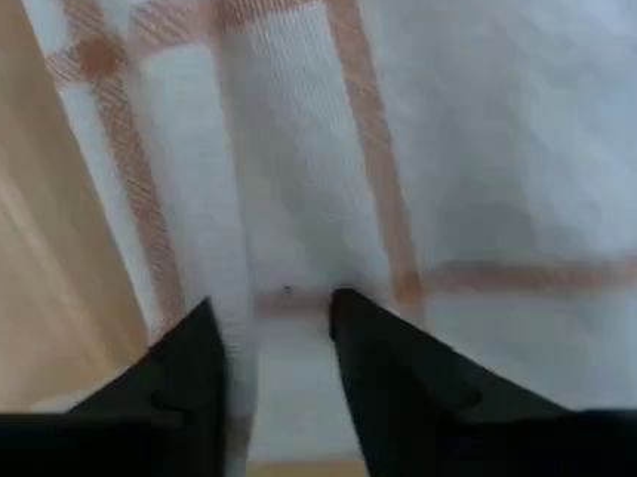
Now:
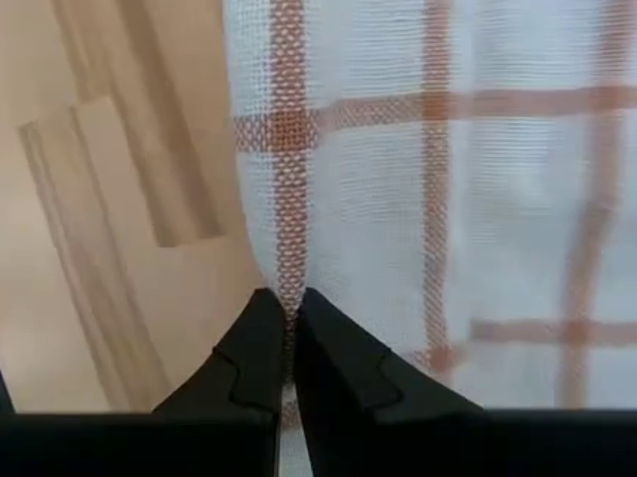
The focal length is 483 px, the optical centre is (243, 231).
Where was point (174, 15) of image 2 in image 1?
out of view
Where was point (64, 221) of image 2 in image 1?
out of view
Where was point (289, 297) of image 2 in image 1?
on the gripper
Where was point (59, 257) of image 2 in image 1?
out of view
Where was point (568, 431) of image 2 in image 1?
on the gripper
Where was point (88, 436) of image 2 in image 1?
on the gripper
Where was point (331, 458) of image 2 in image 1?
on the gripper
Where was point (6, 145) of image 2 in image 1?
out of view
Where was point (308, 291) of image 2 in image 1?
on the gripper
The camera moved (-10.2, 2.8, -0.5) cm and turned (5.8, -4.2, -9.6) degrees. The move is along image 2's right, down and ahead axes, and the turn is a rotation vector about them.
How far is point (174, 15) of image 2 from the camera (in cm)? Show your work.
Same point in image 1: out of view, so can't triangulate
Depth by eye ≈ 14.7 cm
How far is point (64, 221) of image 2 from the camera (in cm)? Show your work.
Same point in image 1: out of view, so can't triangulate
Depth by eye ≈ 17.7 cm
